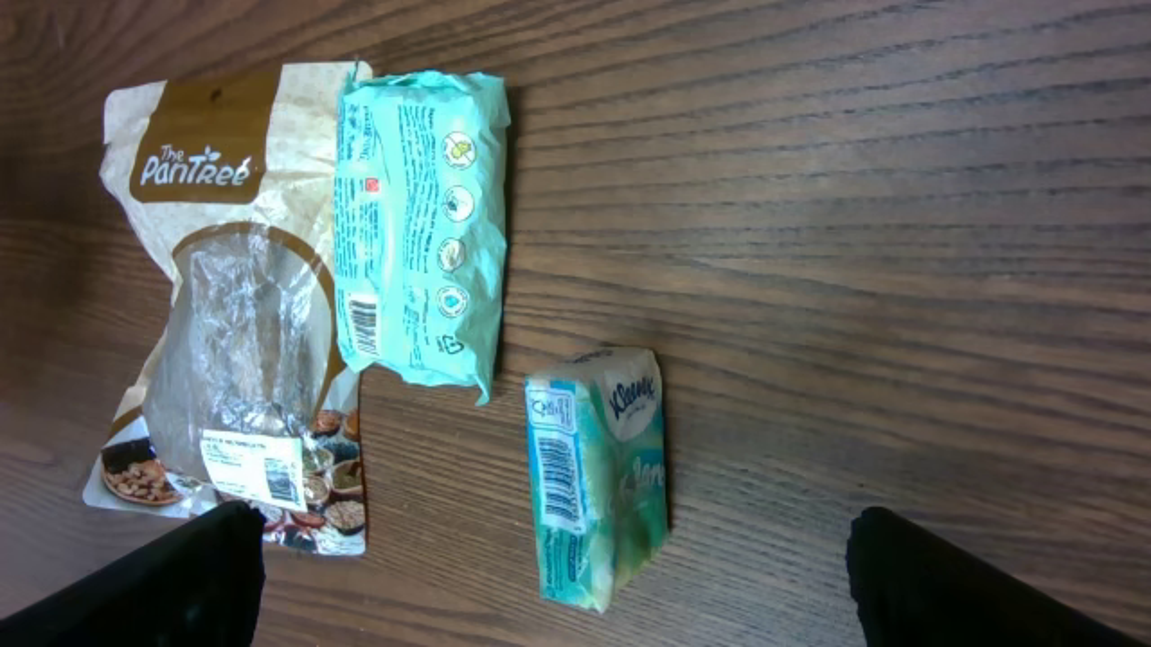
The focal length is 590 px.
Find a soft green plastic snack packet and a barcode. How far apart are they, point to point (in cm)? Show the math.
Soft green plastic snack packet: at (421, 245), depth ≈ 21.8 cm
Barcode: at (558, 443), depth ≈ 17.5 cm
Gap across the image ≈ 8.3 cm
Depth gap = 21.8 - 17.5 = 4.3 cm
Distance = √(gap across the image² + depth gap²) = √(8.3² + 4.3²) = 9.3 cm
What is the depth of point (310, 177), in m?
0.250
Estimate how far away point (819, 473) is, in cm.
19.4
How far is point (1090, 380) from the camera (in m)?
0.160
